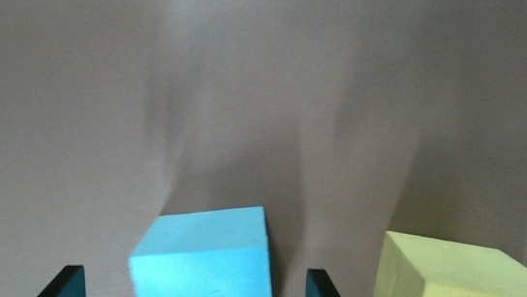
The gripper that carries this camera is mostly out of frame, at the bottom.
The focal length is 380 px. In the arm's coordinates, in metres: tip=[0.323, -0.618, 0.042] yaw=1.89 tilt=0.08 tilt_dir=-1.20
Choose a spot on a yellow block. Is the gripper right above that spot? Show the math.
Yellow block: pixel (440, 287)
Where the gripper would land: (196, 288)
Error right in the picture ~ 0.100 m
Error up in the picture ~ 0.005 m
Picture right, in the arm's axes = (cos(yaw), sin(yaw)) = (cos(1.89), sin(1.89)) = (-0.314, 0.949)
Picture up, in the arm's axes = (-sin(yaw), cos(yaw)) = (-0.949, -0.314)
Move = error right * picture right + error up * picture up = 0.100 * (-0.314, 0.949) + 0.005 * (-0.949, -0.314) = (-0.036, 0.093) m
Target = tip + move = (0.323, -0.618) + (-0.036, 0.093) = (0.287, -0.525) m
Length of the move = sqrt((-0.036)**2 + 0.093**2) = 0.100 m
Lined up (within 0.02 m)? 0.100 >= 0.02, so no
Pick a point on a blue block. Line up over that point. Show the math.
Blue block: pixel (201, 275)
Where the gripper would land: (196, 288)
Error right in the picture ~ 0.004 m
Error up in the picture ~ 0.011 m
Picture right, in the arm's axes = (cos(yaw), sin(yaw)) = (cos(1.89), sin(1.89)) = (-0.314, 0.949)
Picture up, in the arm's axes = (-sin(yaw), cos(yaw)) = (-0.949, -0.314)
Move = error right * picture right + error up * picture up = 0.004 * (-0.314, 0.949) + 0.011 * (-0.949, -0.314) = (-0.012, 0.000) m
Target = tip + move = (0.323, -0.618) + (-0.012, 0.000) = (0.311, -0.618) m
Length of the move = sqrt((-0.012)**2 + 0.000**2) = 0.012 m
Already lined up (within 0.02 m)? 0.012 < 0.02, so yes
